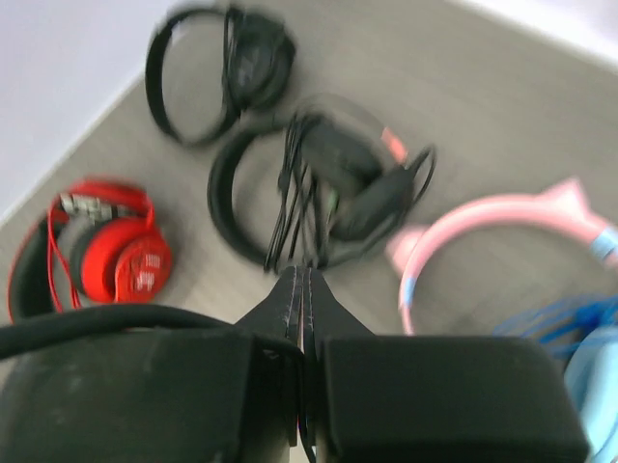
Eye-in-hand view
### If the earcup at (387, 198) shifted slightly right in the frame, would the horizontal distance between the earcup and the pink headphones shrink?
yes

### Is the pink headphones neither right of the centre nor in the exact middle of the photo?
no

